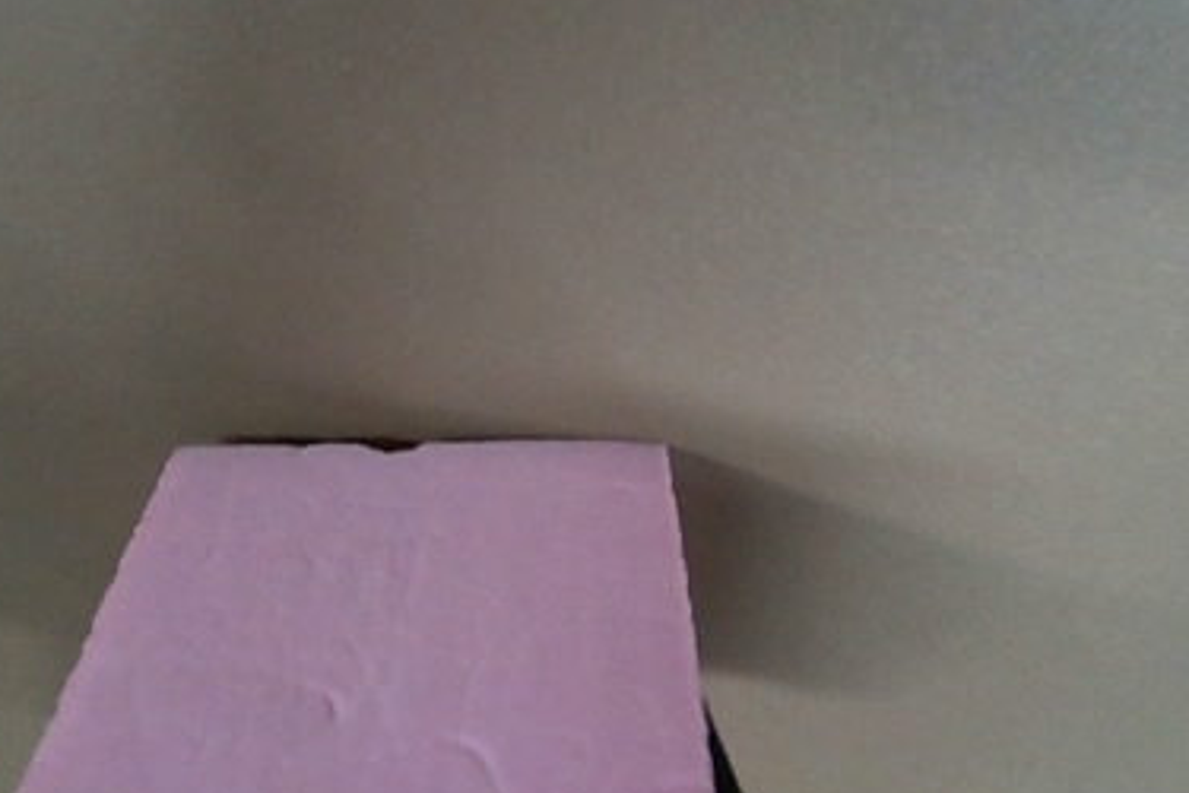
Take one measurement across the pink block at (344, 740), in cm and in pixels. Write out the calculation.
Actual size ≈ 6.2 cm
Opposite edges: (42, 740), (705, 740)
Apparent size = 705 - 42 = 663 px
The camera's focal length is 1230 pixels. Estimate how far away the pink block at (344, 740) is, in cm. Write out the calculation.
Depth = focal length · actual size / apparent size = 1230 · 6.2 / 663 = 11.5 cm
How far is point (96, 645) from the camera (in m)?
0.125
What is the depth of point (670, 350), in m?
0.145
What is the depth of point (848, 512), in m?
0.153
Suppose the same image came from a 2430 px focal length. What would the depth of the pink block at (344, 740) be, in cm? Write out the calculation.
Depth = focal length · actual size / apparent size = 2430 · 6.2 / 663 = 22.7 cm
